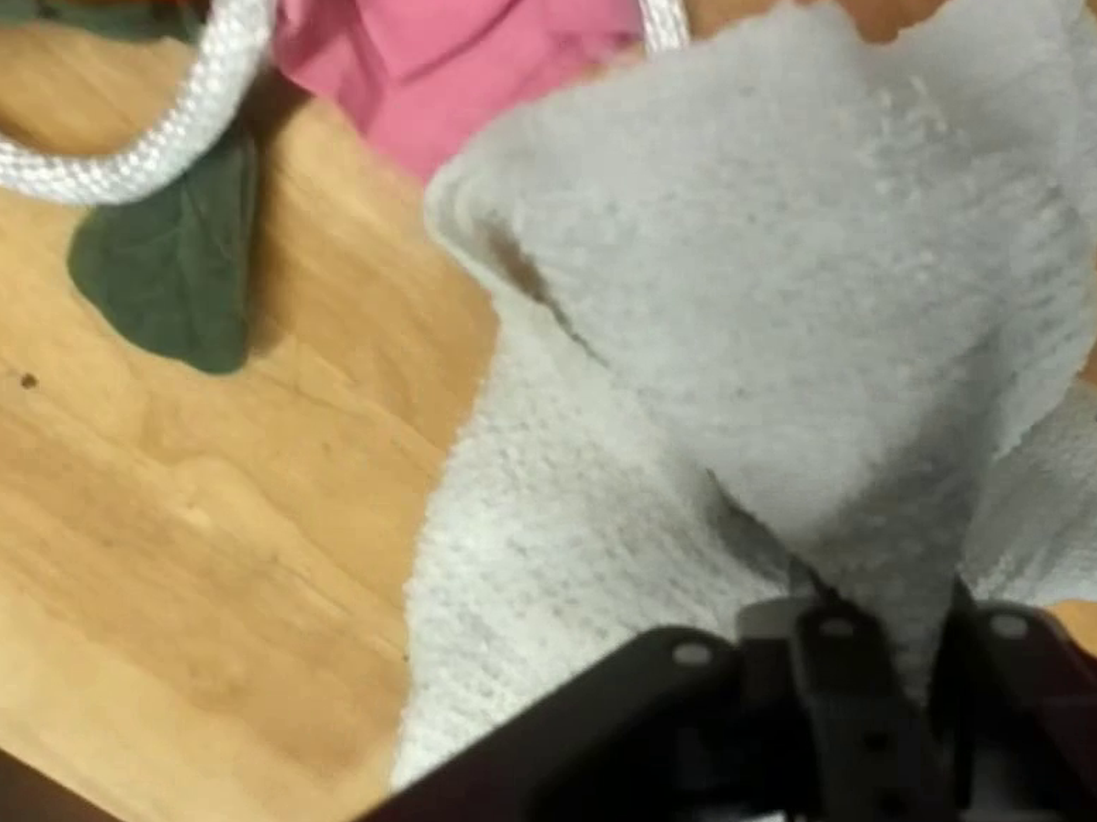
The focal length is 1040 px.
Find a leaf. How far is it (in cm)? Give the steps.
Pixel: (171, 269)
Endpoints: (70, 237), (258, 249)
Size in pixels = √((258 − 70)² + (249 − 237)²) = 188 px
Actual size ≈ 5.6 cm
Distance = focal length × actual size / size in pixels = 1040 × 5.6 / 188 = 31.0 cm
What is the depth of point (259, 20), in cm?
27.2
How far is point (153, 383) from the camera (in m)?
0.345
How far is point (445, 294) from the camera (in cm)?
33.0
